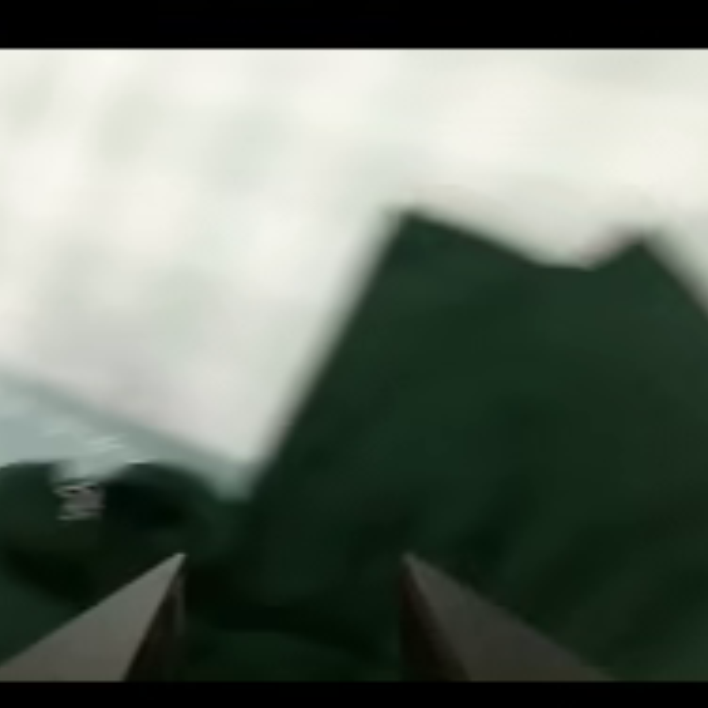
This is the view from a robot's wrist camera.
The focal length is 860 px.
**Distance of point (438, 295) from the lens in m? Round it. Just the number.**
0.40

**How far away does point (77, 171) sit from the point where this was shot in m? Round it. Just the number.**
0.49

**At what distance from the camera does point (668, 600) appear in m? Round it. Just the number.**
0.36

